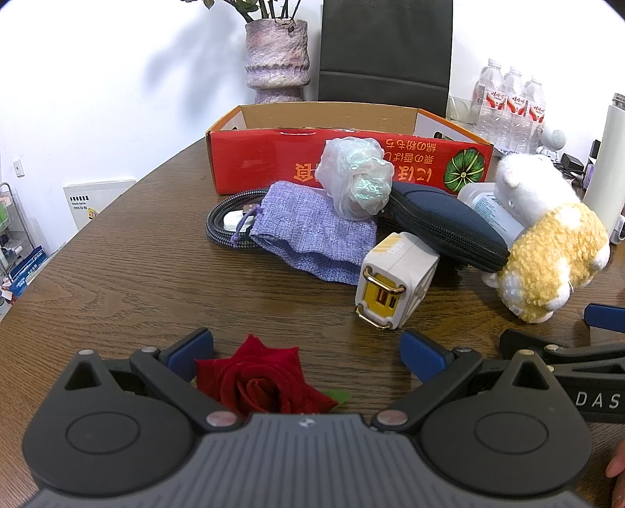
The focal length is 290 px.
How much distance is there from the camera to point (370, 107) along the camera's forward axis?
439mm

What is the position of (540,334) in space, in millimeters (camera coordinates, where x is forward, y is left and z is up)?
(149, -158, -50)

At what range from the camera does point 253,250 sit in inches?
8.64

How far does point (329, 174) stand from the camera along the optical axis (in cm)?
20.1

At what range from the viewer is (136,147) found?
696 millimetres

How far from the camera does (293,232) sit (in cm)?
18.2

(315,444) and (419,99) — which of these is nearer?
(315,444)

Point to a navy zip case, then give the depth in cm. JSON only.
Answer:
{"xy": [449, 227], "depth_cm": 14.8}

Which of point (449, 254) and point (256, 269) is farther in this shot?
point (256, 269)

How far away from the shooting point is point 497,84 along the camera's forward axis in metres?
0.452

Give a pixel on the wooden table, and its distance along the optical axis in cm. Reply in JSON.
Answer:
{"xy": [137, 274], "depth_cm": 19.6}

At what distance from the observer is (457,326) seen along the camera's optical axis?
16.1cm

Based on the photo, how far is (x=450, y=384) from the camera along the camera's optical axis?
7.1 cm

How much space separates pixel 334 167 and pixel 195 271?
0.405ft

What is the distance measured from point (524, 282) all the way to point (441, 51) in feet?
1.563

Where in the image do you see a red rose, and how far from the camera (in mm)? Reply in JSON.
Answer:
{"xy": [260, 381], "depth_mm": 100}

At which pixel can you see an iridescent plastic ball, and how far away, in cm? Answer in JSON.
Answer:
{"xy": [358, 176], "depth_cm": 18.3}

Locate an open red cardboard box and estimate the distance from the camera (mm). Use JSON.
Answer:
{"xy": [266, 164], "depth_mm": 274}

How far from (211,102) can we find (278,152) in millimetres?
491

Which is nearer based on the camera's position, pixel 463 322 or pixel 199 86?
pixel 463 322

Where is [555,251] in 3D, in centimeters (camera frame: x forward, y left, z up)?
(13.0, -14.9, 0.6)

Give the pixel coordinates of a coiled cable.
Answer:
(231, 223)

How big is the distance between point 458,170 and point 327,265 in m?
0.215
